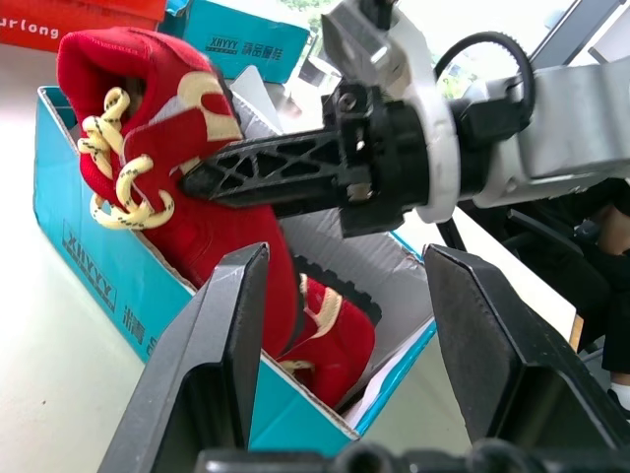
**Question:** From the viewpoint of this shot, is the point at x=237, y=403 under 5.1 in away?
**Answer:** Yep.

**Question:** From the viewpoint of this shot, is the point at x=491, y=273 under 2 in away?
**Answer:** Nope.

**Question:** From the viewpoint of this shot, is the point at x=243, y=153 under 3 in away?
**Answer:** Nope.

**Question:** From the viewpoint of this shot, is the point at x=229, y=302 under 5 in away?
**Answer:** Yep.

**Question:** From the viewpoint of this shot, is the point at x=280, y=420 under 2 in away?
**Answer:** Nope.

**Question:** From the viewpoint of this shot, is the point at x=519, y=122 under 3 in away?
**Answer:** Nope.

